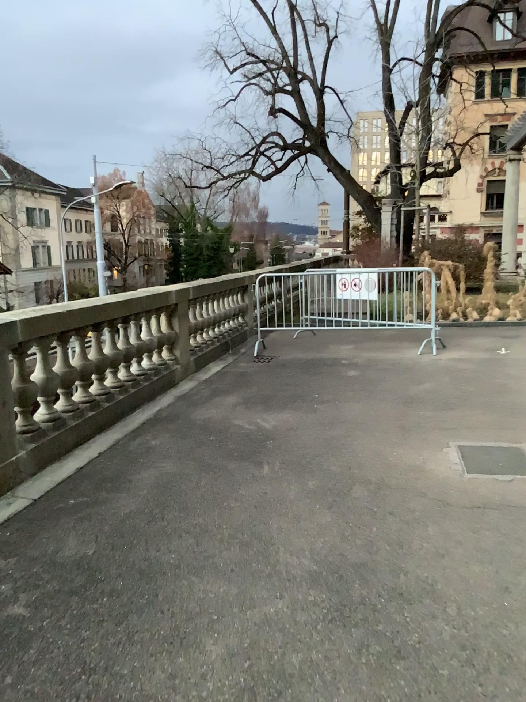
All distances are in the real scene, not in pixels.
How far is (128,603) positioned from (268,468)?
1583 mm

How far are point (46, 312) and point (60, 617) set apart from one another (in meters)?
2.37

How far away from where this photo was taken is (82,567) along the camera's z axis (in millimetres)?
2738

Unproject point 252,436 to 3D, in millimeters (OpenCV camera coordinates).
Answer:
(-78, 732, 4594)

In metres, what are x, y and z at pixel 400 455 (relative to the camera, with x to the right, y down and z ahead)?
(0.95, 0.77, 4.00)

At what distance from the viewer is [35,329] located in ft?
13.1

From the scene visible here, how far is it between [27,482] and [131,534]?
3.65ft

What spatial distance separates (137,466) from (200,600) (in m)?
1.70

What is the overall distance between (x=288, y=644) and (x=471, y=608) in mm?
749

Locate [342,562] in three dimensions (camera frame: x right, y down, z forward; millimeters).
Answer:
(373, 1012, 2693)

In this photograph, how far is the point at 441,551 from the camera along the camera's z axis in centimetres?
274

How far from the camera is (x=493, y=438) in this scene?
422 cm

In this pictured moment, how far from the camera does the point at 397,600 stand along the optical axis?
2379 millimetres

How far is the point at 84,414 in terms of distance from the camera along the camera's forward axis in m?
4.72

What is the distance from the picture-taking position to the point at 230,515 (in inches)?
127

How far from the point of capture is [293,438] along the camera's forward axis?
14.7 ft

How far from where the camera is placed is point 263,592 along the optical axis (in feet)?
8.14

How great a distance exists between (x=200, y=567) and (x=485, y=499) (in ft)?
5.42
